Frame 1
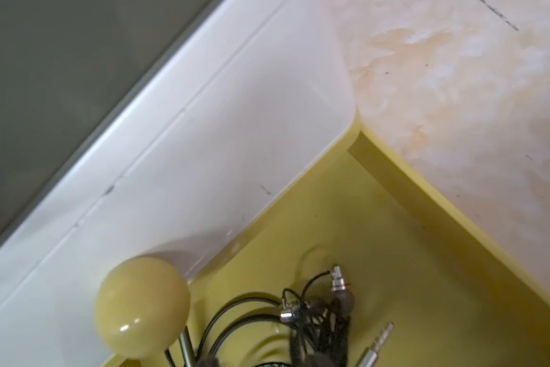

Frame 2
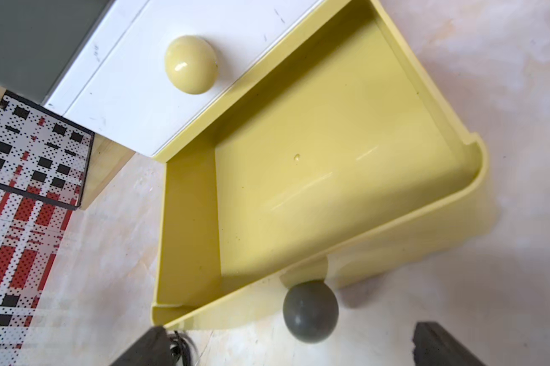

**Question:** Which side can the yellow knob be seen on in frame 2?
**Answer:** Left

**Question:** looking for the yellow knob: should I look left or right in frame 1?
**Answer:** Left

